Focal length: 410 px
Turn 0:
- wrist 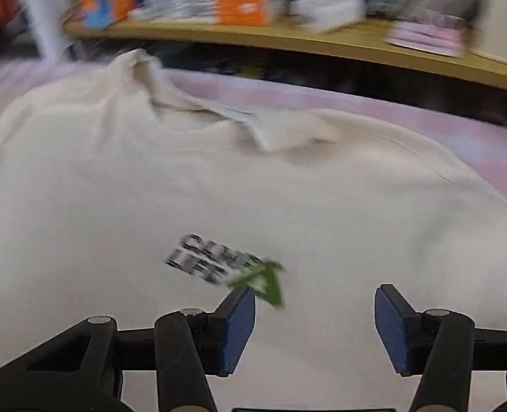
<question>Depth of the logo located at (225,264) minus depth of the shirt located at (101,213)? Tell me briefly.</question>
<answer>Depth difference is -0.045 meters.</answer>
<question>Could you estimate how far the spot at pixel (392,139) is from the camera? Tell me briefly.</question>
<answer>That's 0.318 meters.</answer>
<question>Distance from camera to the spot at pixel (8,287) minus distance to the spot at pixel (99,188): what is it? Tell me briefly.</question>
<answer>Close to -0.056 meters.</answer>
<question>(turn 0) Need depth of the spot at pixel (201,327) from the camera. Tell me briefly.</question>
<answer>It's about 0.097 meters away.</answer>
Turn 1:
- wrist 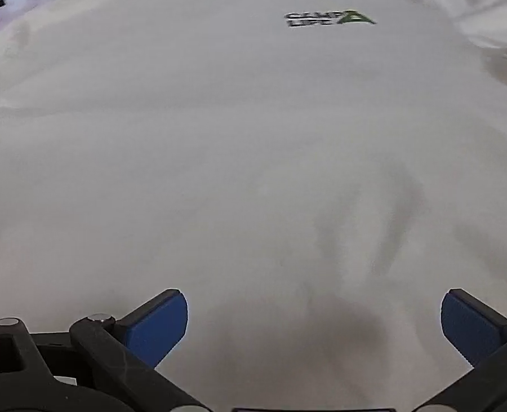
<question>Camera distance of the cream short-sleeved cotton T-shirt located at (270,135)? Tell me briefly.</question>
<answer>Depth: 0.251 meters.</answer>
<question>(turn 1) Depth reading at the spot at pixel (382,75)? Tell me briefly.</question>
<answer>Roughly 0.287 meters from the viewpoint.</answer>
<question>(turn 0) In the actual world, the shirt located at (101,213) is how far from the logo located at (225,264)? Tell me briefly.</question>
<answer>Estimated: 0.111 meters.</answer>
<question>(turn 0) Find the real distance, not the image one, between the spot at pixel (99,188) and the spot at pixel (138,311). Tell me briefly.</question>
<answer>0.123 meters or so.</answer>
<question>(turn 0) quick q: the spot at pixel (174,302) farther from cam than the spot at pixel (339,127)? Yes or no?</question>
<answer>No</answer>
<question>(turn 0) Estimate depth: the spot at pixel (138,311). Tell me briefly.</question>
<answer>I'd say 0.242 meters.</answer>
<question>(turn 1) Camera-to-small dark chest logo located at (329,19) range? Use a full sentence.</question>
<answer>The camera is 0.346 meters from the small dark chest logo located at (329,19).</answer>
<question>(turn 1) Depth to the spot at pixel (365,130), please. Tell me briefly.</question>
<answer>It's roughly 0.249 meters from the lens.</answer>
